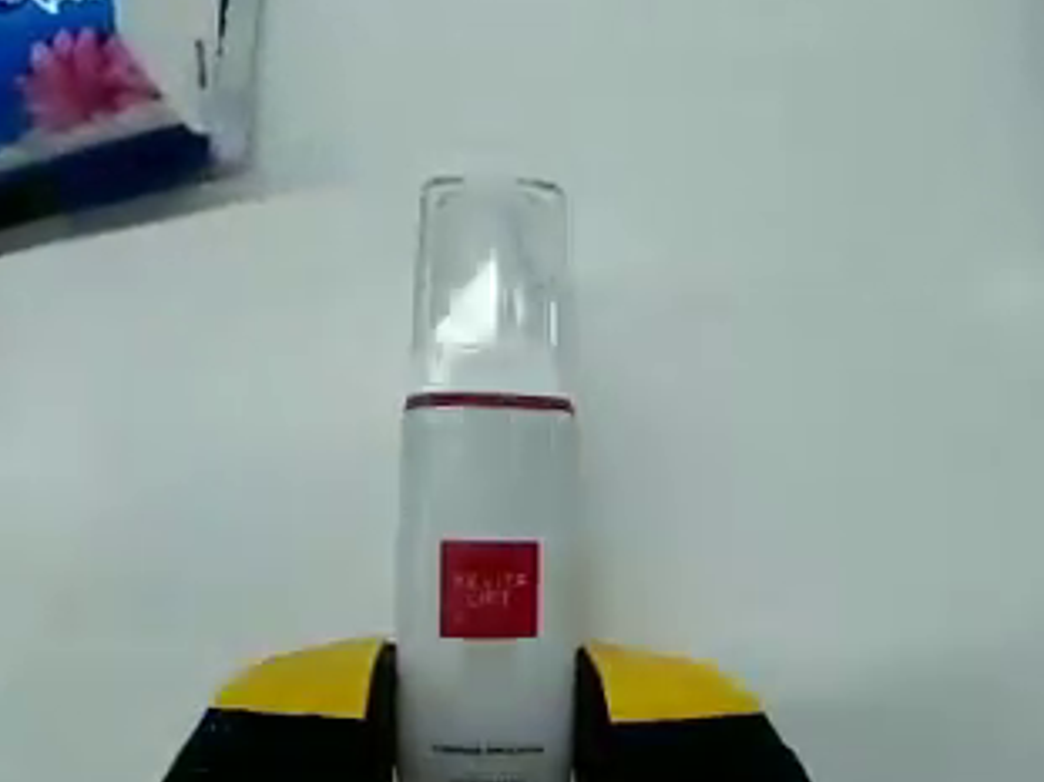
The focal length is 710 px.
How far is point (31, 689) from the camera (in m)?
0.133
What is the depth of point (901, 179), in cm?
15.8
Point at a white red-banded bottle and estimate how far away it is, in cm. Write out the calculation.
Location: (488, 632)
Endpoints: (401, 533), (575, 533)
Apparent size = 575 − 401 = 174 px
Physical size ≈ 2.5 cm
Distance from the camera = focal length × physical size ÷ apparent size = 710 × 2.5 ÷ 174 = 10.2 cm
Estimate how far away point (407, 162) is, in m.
0.168
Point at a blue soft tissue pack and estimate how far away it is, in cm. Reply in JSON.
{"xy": [31, 31], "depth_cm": 12.4}
